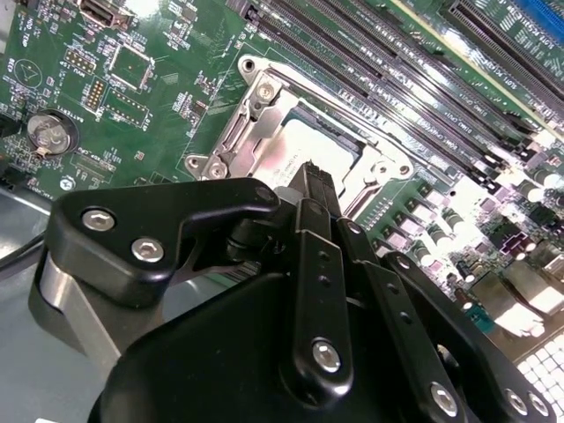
(1) From the camera, how far is the surface at [310, 183]? Measure in meters. Number only.
Solution: 0.145
(2) From the camera, how far is the surface at [509, 199]? Measure in meters. Number only.
Solution: 0.190
(3) From the camera, how far is the surface at [233, 213]? Measure in meters. Number only.
Solution: 0.103
(4) From the camera, how far is the surface at [361, 222]? Measure in meters. Number only.
Solution: 0.196
(5) From the camera, how far is the surface at [140, 33]? Measure in meters. Number only.
Solution: 0.153
(6) From the camera, how far is the surface at [115, 313]? Measure in meters. Number only.
Solution: 0.070
(7) How far is the surface at [288, 359] from where the picture was taken? Measure in meters. Number only.
Solution: 0.064
(8) So how far is the surface at [115, 313] from the surface at [509, 199]? Measure in meters. Number only.
Solution: 0.201
